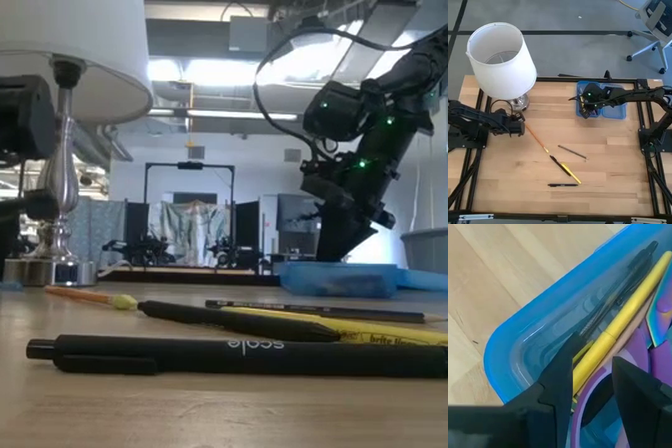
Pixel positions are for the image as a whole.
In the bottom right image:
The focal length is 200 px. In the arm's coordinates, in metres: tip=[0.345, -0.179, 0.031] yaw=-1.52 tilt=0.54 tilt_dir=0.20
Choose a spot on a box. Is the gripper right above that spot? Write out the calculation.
Box: pixel (508, 357)
Spot straight below the gripper: (591, 369)
Error right in the image ~ -0.059 m
Error up in the image ~ 0.008 m
Image right, in the arm's axes = (cos(yaw), sin(yaw)) = (cos(-1.52), sin(-1.52)) = (0.051, -0.999)
Image up, in the arm's axes = (-sin(yaw), cos(yaw)) = (0.999, 0.051)
Move = error right * image right + error up * image up = -0.059 * (0.051, -0.999) + 0.008 * (0.999, 0.051) = (0.005, 0.059) m
New position = tip + move = (0.345, -0.179) + (0.005, 0.059) = (0.350, -0.120) m
Length of the move = sqrt(0.005**2 + 0.059**2) = 0.059 m
Lined up (within 0.02 m)? 0.059 >= 0.02, so no
